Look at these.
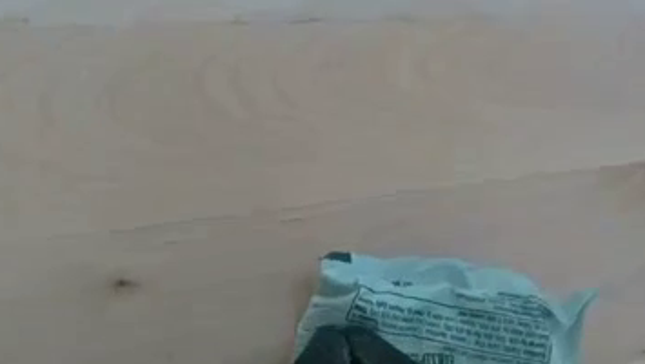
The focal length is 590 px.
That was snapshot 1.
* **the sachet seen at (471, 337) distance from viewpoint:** 115 mm
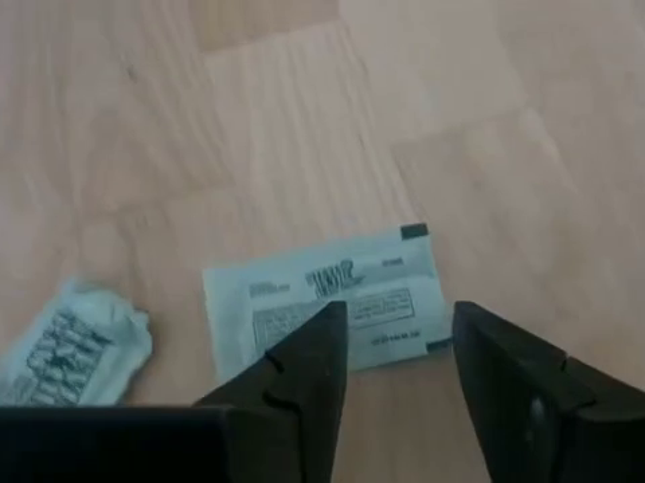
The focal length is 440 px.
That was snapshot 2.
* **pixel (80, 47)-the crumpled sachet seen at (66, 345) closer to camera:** the crumpled sachet seen at (66, 345)
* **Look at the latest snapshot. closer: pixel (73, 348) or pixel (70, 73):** pixel (73, 348)
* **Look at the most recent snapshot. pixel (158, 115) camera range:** 138 mm
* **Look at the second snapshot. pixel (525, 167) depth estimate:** 123 mm
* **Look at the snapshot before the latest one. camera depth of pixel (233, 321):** 106 mm
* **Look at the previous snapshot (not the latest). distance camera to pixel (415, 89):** 145 mm
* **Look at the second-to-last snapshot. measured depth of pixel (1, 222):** 101 mm
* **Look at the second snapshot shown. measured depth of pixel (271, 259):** 121 mm
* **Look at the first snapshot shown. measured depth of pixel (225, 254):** 112 mm
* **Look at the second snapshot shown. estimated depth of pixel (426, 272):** 117 mm
